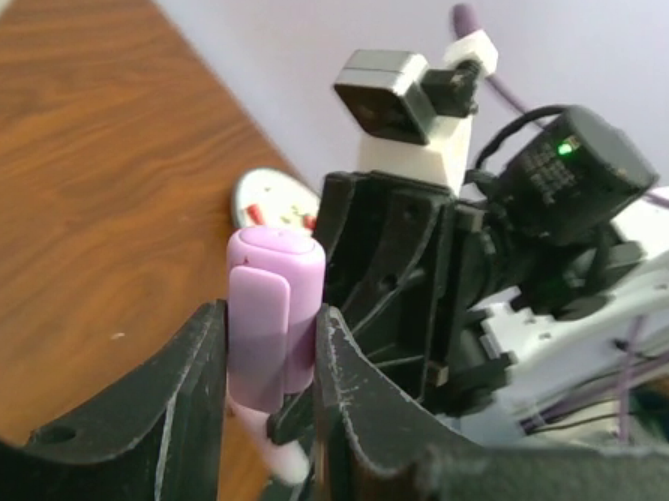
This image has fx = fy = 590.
Give me the range from the camera to point (35, 140). Give it in mm. Answer in JSON. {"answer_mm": 464}
Give me the range from the camera to point (257, 110). Give it in mm. Answer in JSON. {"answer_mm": 864}
Give me the range from the camera to point (474, 251). Give it in mm. Answer in JSON. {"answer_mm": 286}
